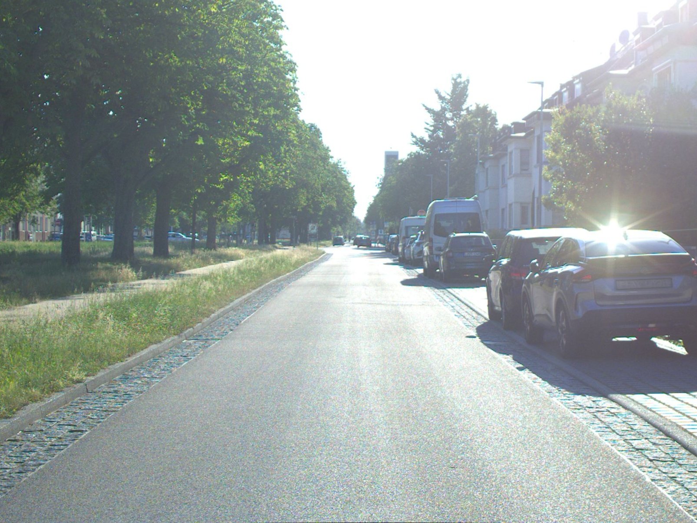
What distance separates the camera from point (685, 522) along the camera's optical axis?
8.06 metres

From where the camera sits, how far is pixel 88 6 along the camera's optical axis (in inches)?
1352

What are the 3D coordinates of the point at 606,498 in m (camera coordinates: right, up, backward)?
(1.49, -1.37, -8.65)

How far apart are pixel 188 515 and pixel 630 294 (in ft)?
33.7

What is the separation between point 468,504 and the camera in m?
8.37

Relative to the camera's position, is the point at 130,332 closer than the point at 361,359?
No

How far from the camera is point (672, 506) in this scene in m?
8.51

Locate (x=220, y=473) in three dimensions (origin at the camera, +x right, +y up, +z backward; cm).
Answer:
(-81, -133, -946)

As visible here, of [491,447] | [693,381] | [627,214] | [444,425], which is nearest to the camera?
[491,447]

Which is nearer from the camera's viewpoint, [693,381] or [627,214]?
[693,381]

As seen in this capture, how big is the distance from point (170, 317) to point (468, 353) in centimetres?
684

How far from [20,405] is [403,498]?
453cm

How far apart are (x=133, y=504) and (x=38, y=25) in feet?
90.3

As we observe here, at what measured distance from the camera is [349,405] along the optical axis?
12908 mm

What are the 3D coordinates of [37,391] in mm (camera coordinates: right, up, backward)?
(-2670, -1105, -12832)

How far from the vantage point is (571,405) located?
43.8ft

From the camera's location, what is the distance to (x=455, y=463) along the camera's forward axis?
9975 millimetres

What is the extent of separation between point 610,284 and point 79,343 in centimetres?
618

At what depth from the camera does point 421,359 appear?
714 inches

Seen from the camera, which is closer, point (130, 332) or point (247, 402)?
point (247, 402)

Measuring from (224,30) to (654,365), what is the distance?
25.4 m

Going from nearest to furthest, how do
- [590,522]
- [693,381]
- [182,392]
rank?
[590,522] < [182,392] < [693,381]

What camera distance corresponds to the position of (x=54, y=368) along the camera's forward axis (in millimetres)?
13718
